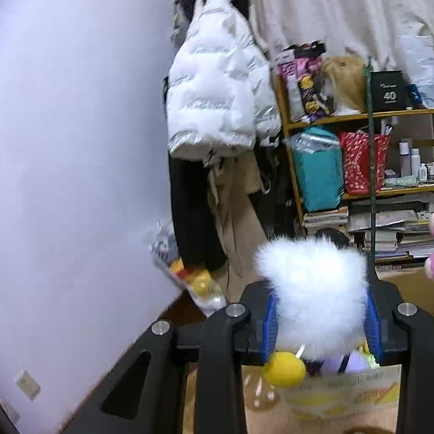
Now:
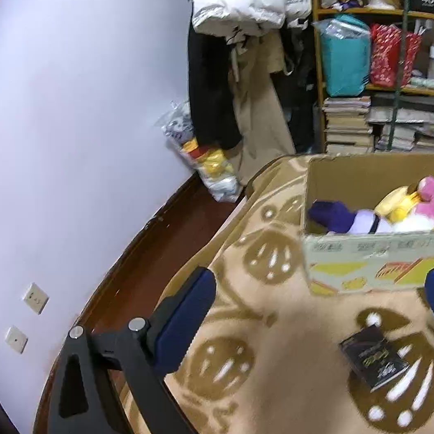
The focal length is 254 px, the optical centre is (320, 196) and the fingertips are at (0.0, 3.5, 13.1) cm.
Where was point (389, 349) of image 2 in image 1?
out of view
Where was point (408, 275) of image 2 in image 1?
[387, 396]
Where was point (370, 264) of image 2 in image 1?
[345, 395]
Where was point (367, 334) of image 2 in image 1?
out of view
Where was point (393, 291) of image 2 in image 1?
[376, 410]
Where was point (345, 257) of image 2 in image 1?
[319, 393]
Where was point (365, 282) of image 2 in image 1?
[344, 409]
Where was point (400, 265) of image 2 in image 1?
[376, 391]
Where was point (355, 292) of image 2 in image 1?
[337, 416]
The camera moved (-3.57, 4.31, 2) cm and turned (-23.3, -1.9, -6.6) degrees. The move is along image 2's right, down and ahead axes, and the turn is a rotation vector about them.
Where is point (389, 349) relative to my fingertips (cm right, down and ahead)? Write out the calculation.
Same point in image 1: out of view, so can't triangulate
Estimated depth ≈ 21.5 cm
Right of the camera ≈ 7.0 cm
Down from the camera ≈ 15.4 cm
From the fingertips = (right, down, depth) − fingertips = (7.0, 15.4, 21.5) − (0.0, 3.5, 13.1) = (7.0, 11.9, 8.4) cm
Between the fingers? no
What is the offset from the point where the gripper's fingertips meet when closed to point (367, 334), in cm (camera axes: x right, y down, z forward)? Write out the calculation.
Same point in image 1: out of view, so can't triangulate
Estimated depth ≈ 23.1 cm
Right of the camera ≈ 4.8 cm
Down from the camera ≈ 14.2 cm
From the fingertips = (right, down, depth) − fingertips = (4.8, 14.2, 23.1) − (0.0, 3.5, 13.1) = (4.8, 10.7, 10.0) cm
Between the fingers? no
